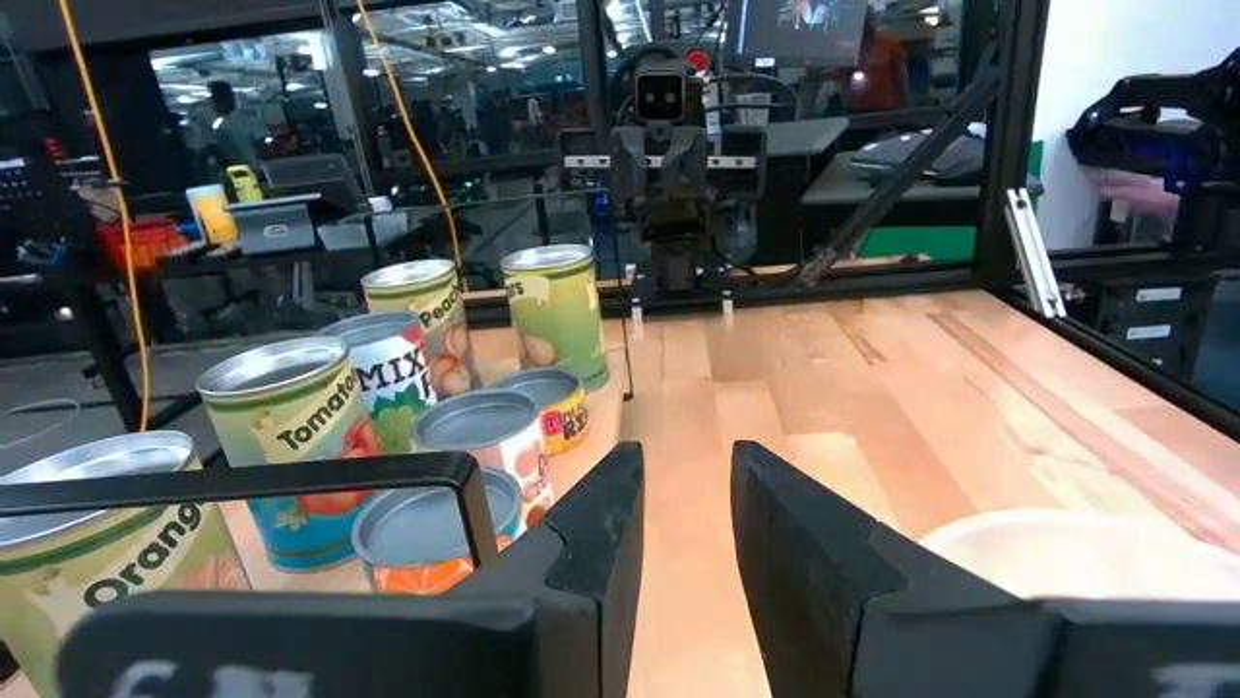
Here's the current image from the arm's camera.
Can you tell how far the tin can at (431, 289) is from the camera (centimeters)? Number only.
43.2

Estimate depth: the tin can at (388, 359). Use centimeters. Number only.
36.4

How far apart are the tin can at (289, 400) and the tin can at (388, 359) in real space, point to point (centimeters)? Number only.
9.3

